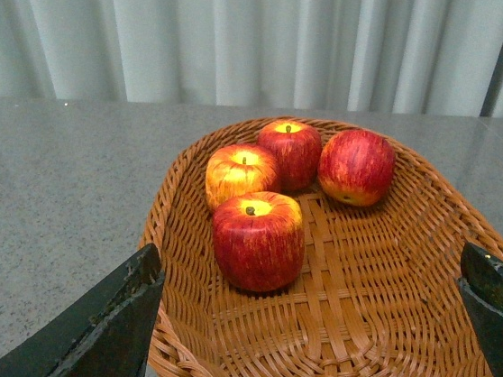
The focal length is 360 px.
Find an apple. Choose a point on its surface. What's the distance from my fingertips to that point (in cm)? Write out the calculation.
Where the fingertips would meet: pixel (303, 249), depth ≈ 10.2 cm
Apple: pixel (257, 226), depth ≈ 23.7 cm
Forward = object depth - fingertip depth = 23.7 - 10.2 = 13.5 cm
Right of the fingertips ≈ -1.9 cm
Down from the fingertips ≈ 1.4 cm
Straight-line distance = √(forward² + right² + down²) = √(13.5² + (-1.9)² + 1.4²) = 13.7 cm
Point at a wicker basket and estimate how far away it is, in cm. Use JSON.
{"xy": [373, 312], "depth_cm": 25.3}
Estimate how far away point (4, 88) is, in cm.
66.1
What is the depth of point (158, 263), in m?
0.095
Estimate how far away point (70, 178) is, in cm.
42.2
